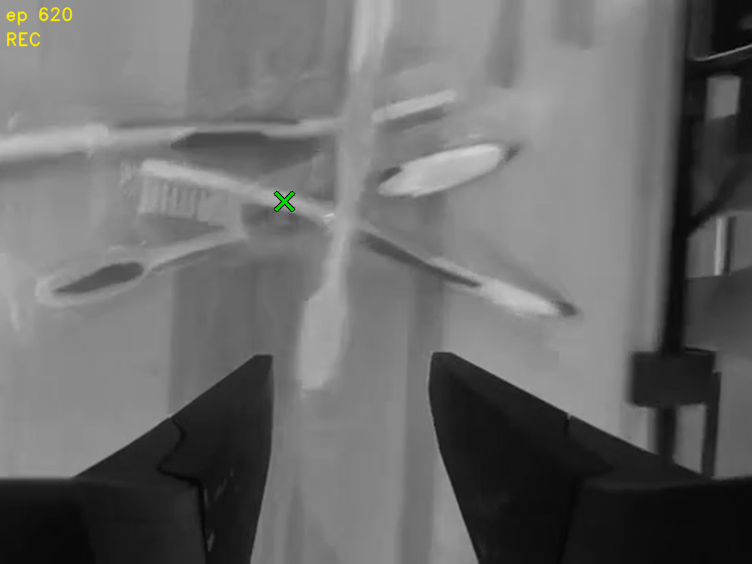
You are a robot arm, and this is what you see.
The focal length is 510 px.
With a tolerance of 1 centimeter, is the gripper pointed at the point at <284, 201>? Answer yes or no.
No.
